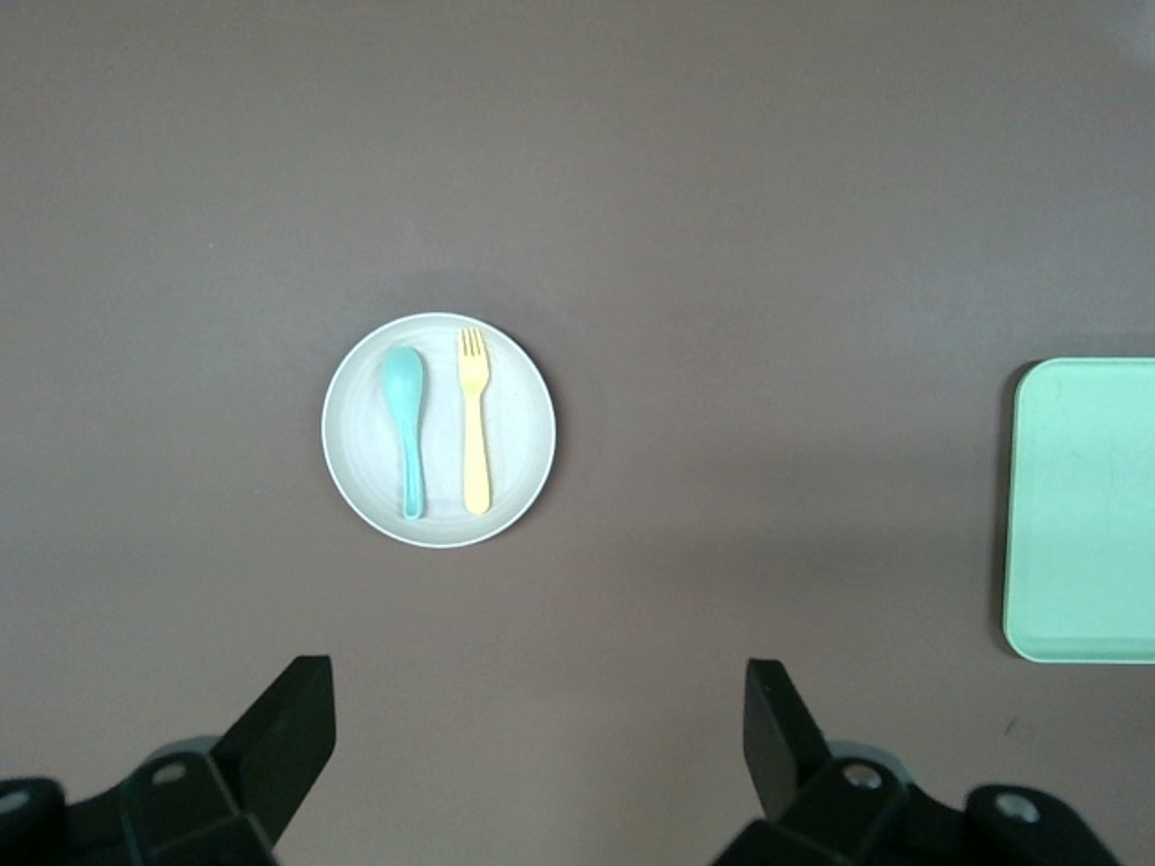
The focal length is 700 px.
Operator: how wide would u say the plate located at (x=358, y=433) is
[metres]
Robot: It measures about 0.199 metres.
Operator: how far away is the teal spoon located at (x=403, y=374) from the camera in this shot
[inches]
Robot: It's 23.4 inches away.
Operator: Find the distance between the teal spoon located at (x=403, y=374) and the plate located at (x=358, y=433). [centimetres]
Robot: ~6.7 centimetres
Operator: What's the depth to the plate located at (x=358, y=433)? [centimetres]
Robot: The camera is 60.6 centimetres from the plate located at (x=358, y=433).
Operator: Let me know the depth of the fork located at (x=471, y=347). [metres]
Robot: I'd estimate 0.594 metres.
